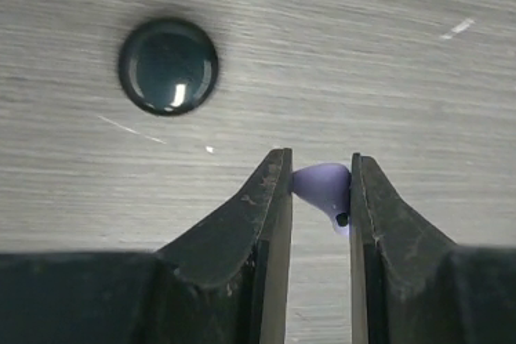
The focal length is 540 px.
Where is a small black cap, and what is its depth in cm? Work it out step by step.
Location: (169, 68)
Edge pixels: (119, 67), (218, 67)
Apparent size = 218 - 119 = 99 px
Actual size ≈ 4.6 cm
Depth = focal length · actual size / apparent size = 540 · 4.6 / 99 = 25.1 cm
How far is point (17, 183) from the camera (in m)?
0.264
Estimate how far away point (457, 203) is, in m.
0.350
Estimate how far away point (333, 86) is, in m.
0.304
